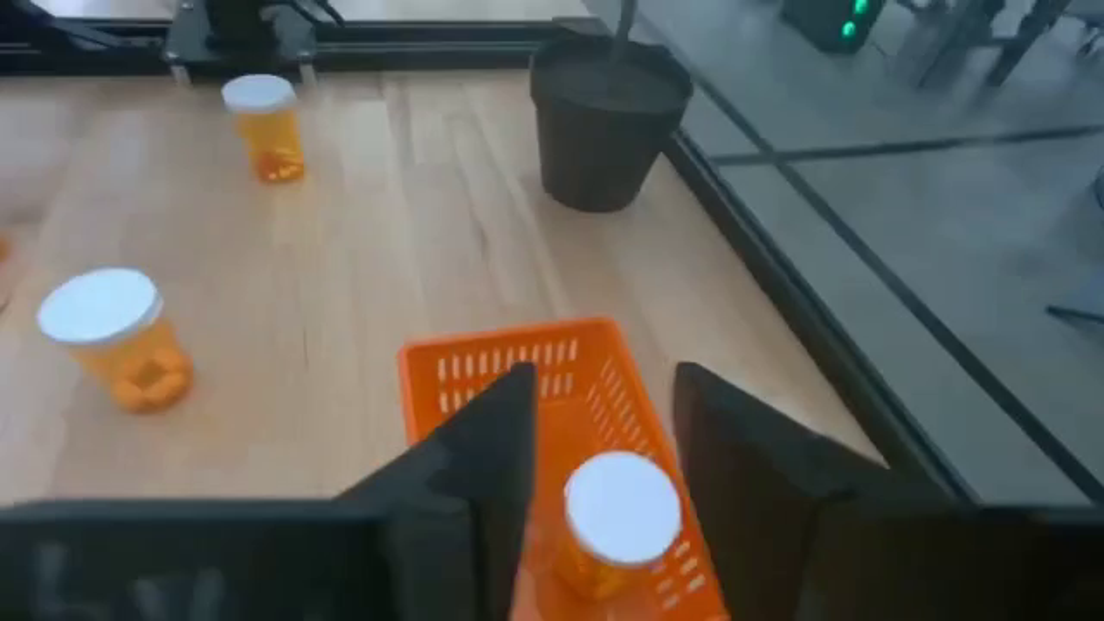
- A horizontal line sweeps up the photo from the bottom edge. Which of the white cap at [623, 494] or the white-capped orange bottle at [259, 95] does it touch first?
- The white cap.
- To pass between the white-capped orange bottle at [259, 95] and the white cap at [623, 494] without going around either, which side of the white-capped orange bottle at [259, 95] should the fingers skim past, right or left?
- Right.
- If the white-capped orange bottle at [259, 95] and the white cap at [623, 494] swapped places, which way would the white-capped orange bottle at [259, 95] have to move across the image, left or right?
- Right.
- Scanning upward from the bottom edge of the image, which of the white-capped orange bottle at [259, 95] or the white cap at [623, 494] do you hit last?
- The white-capped orange bottle.
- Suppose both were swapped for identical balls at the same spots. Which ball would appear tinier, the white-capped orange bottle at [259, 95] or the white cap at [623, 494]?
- The white-capped orange bottle.
